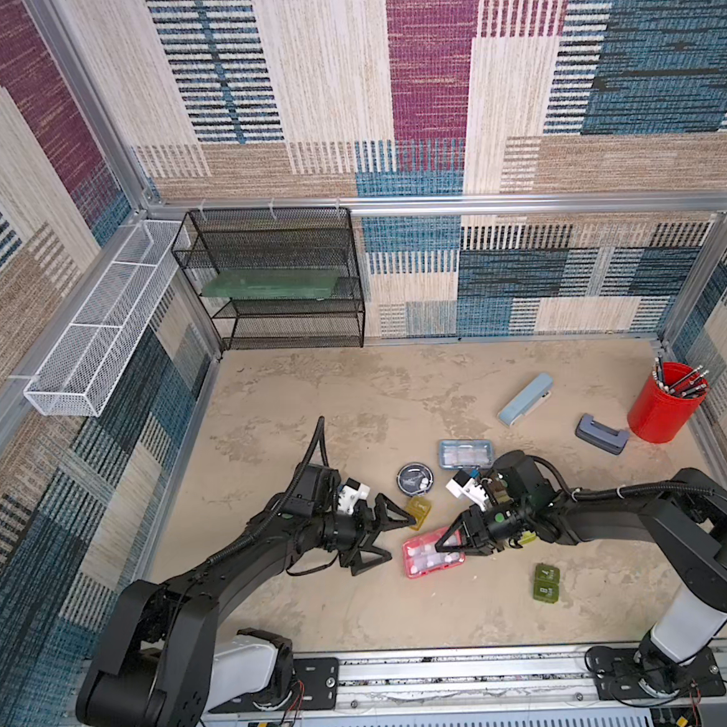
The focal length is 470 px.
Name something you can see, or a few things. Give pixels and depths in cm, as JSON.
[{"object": "round dark blue pillbox", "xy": [414, 479], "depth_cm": 97.2}, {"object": "small green two-compartment pillbox", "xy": [545, 588], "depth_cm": 82.1}, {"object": "red pen cup", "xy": [671, 398], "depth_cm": 91.7}, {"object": "black wire mesh shelf", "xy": [280, 278], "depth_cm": 110.0}]
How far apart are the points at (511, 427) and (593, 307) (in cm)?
41.4
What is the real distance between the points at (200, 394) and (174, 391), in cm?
11.4
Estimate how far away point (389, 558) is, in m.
0.844
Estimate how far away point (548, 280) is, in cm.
115.2
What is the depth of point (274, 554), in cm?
59.2
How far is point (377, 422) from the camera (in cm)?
107.4
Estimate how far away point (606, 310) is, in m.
1.225
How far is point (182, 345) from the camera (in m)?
1.115
